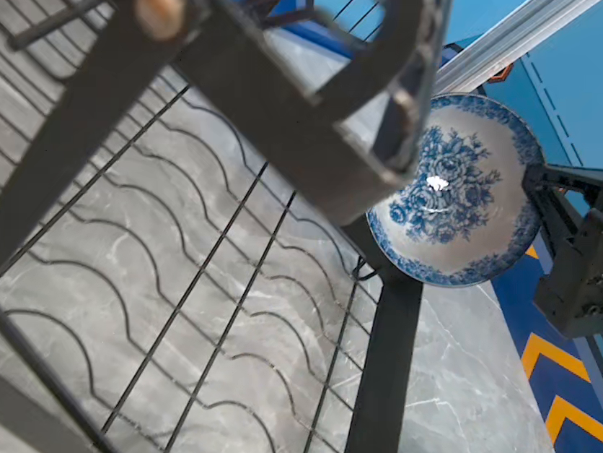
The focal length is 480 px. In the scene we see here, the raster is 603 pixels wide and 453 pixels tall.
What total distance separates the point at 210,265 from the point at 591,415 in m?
0.580

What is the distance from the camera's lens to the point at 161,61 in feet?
0.281

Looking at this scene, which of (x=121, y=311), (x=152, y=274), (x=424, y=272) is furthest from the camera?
(x=424, y=272)

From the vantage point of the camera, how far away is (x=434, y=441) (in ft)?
1.543

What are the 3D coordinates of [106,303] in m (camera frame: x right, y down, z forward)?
(-0.124, 0.045, 0.302)

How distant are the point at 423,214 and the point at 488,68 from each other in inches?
20.32

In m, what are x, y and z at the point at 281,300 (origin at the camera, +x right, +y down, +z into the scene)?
(-0.018, 0.058, 0.403)

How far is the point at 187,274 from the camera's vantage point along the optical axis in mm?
350

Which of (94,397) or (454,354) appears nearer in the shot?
(94,397)

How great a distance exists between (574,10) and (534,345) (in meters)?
0.447

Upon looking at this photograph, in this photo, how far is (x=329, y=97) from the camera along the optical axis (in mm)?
87

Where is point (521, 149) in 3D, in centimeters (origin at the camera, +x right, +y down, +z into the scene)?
(14.5, -4.8, 32.6)

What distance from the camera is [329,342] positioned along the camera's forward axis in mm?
423

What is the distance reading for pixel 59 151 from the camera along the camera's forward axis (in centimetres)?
10.6

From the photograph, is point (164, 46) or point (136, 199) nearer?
point (164, 46)

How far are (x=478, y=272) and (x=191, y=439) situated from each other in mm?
221

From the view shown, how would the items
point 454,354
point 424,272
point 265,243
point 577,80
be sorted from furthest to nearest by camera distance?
point 577,80
point 454,354
point 265,243
point 424,272

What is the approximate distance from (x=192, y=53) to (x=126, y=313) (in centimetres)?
24.9

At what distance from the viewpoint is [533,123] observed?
0.732 meters

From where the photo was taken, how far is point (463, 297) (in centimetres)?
62.0

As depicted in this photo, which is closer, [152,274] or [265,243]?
[152,274]

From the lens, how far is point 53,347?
0.274m

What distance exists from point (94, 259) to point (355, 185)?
25.9 cm
